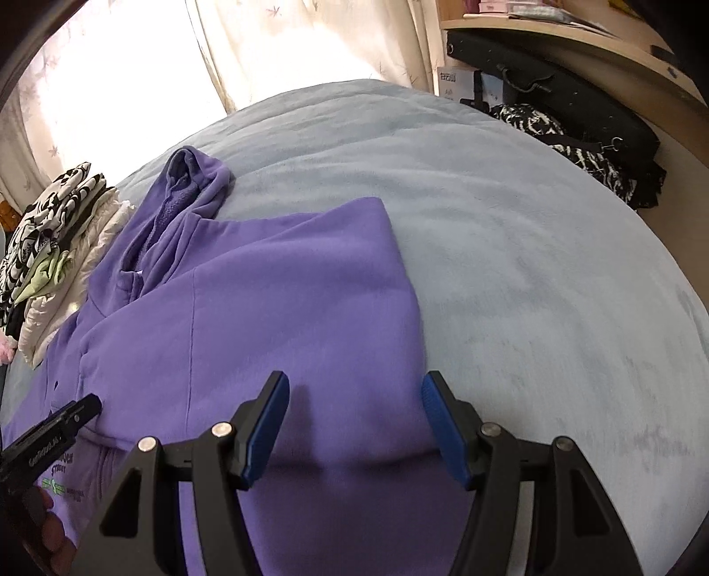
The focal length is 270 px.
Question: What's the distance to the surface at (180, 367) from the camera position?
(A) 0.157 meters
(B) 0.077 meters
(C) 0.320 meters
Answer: (A)

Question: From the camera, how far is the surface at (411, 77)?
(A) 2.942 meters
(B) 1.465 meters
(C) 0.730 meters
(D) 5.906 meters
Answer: (C)

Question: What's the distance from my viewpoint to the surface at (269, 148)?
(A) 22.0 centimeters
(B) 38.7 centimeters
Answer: (B)

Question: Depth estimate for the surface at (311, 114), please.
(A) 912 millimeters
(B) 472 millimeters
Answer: (B)

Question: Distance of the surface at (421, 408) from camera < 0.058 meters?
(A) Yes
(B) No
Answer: (B)

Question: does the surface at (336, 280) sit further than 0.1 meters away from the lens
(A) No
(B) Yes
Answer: (B)

